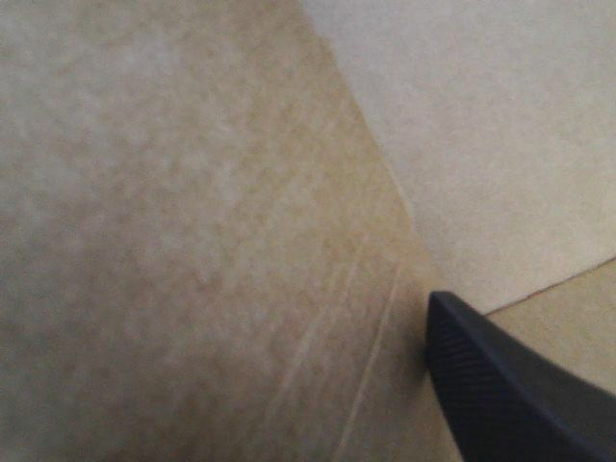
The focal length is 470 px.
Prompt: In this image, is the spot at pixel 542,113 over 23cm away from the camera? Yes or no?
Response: no

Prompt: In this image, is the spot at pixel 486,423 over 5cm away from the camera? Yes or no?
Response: yes

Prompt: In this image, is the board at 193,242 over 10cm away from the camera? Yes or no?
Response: no

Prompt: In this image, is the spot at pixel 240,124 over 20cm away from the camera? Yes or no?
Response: no

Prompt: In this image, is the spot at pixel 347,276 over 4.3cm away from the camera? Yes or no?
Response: yes

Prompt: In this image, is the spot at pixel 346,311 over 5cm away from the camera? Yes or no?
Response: yes

